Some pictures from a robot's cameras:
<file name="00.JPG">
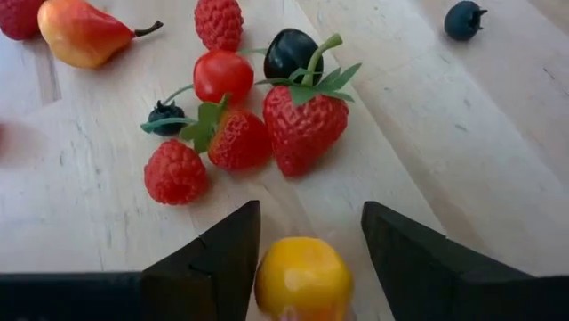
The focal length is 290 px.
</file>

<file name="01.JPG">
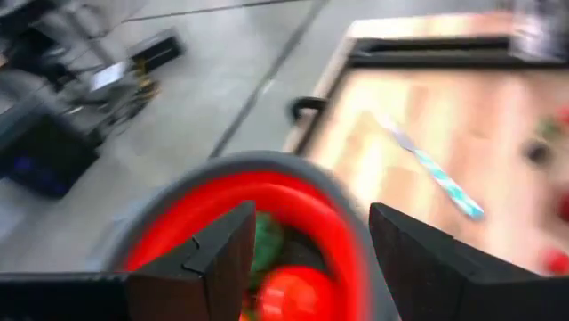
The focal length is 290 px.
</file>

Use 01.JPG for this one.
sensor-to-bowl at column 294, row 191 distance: 8.7 in
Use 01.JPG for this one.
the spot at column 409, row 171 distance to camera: 16.2 in
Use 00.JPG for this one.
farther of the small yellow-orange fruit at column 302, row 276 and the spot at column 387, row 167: the spot at column 387, row 167
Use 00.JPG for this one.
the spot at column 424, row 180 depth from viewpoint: 4.2 in
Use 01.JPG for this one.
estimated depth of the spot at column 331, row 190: 7.2 in
